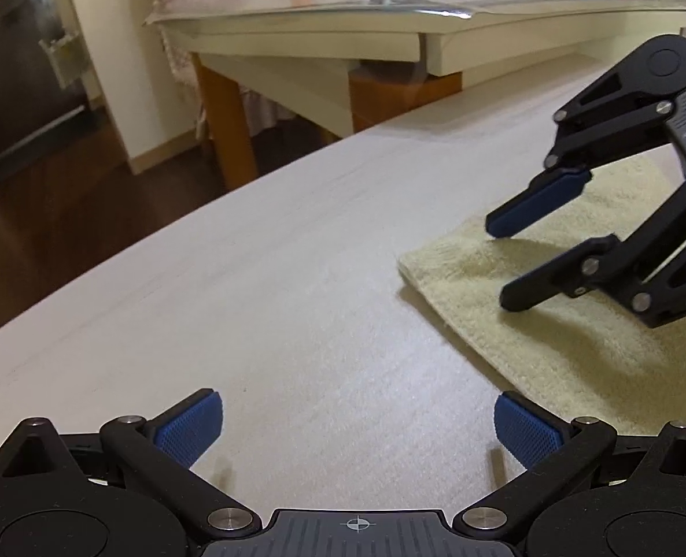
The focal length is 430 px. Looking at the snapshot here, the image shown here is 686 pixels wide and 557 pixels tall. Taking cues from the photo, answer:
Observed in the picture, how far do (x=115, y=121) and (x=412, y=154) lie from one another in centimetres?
162.2

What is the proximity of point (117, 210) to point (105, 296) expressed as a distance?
145.9 centimetres

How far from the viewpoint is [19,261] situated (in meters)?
1.380

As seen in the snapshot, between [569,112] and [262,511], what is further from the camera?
[569,112]

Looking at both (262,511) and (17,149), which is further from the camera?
(17,149)

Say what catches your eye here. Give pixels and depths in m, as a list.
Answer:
- pale yellow towel [587, 335]: 0.179 m
- white table [269, 283]: 0.233 m

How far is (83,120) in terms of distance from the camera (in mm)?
2259

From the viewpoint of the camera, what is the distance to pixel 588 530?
0.158ft

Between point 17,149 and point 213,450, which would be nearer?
point 213,450

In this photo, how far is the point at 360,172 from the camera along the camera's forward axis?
0.299m

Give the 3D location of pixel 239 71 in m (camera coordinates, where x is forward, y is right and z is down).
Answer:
(0.614, -0.164, -0.326)

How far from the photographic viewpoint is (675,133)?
5.09 inches

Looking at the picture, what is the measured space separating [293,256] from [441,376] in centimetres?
11.0

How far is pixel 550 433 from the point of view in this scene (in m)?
0.100

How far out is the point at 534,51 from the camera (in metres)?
0.395

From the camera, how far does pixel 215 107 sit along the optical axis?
89.9 centimetres

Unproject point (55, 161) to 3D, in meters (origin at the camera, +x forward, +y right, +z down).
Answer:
(1.983, -1.625, -0.666)

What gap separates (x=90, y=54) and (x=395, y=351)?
5.534 feet
